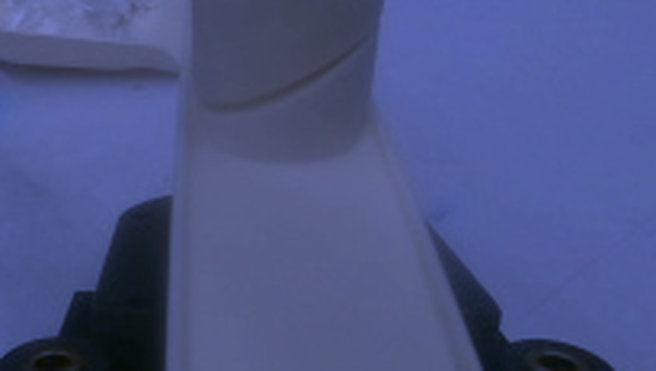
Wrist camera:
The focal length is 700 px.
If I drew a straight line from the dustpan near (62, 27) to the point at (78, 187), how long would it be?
About 9.0 centimetres
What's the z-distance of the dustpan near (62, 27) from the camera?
About 30.1 centimetres
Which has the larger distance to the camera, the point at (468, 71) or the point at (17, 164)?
The point at (468, 71)
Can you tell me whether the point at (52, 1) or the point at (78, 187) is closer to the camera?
The point at (78, 187)
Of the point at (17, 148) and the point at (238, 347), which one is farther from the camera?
The point at (17, 148)
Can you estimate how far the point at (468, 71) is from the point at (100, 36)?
About 15.9 centimetres
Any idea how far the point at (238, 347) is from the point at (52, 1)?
About 28.2 centimetres
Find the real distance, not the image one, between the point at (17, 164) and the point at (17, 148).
About 0.9 centimetres
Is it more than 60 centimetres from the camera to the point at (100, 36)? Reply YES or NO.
NO
